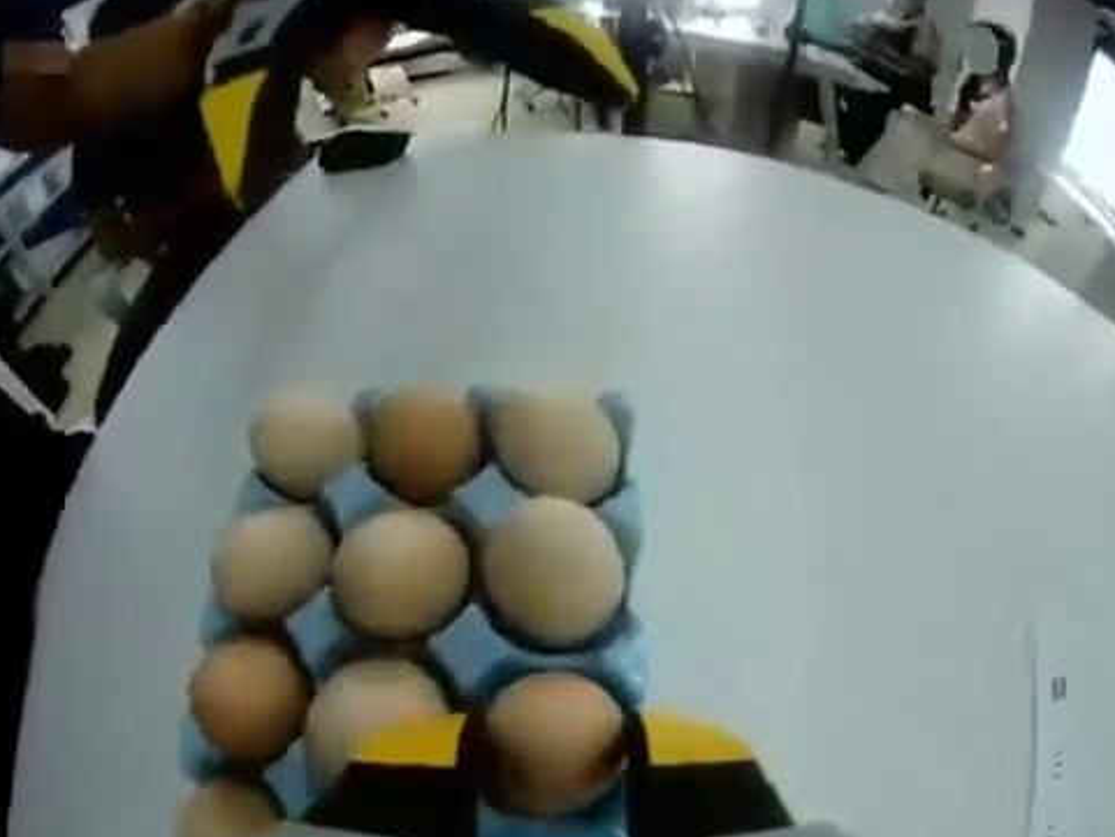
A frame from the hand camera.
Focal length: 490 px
Operator: A lid slides in horizontally and hides the tan egg @ <550, 564> only after hiding the brown egg @ <246, 692>. From which side of the image does it enter: left or right?
Robot: Left
Operator: Treated as a south-up map, would the brown egg @ <246, 692> lie to the south of the tan egg @ <550, 564>?
Robot: No
Operator: Looking from the bottom of the picture upward, is the brown egg @ <246, 692> seen later than the tan egg @ <550, 564>?
Robot: No
